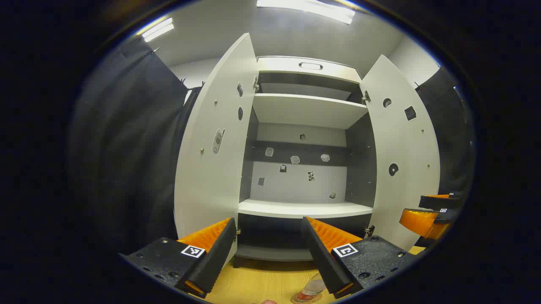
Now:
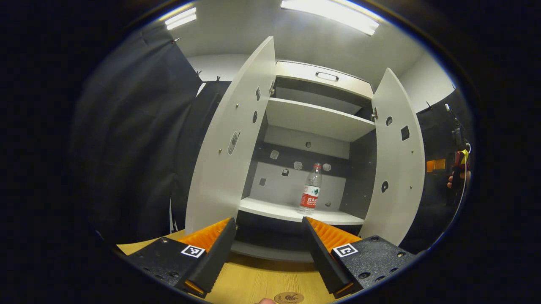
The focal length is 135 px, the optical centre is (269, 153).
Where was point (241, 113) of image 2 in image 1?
[222, 110]
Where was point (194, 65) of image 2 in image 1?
[178, 73]
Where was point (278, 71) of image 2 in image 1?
[260, 66]
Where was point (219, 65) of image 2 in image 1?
[203, 70]
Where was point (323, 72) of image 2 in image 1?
[306, 62]
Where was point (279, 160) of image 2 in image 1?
[275, 156]
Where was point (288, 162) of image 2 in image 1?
[284, 158]
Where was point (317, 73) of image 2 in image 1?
[300, 64]
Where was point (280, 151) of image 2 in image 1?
[274, 148]
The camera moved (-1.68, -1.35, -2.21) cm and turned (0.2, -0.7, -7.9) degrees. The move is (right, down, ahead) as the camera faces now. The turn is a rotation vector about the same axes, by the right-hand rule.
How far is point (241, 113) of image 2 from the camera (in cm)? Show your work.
Same point in image 1: (222, 110)
Lens distortion: too large to triangulate
Depth by eye ≈ 26.5 cm
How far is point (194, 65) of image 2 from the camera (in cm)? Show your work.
Same point in image 1: (178, 73)
Lens distortion: too large to triangulate
Depth by eye ≈ 123.5 cm
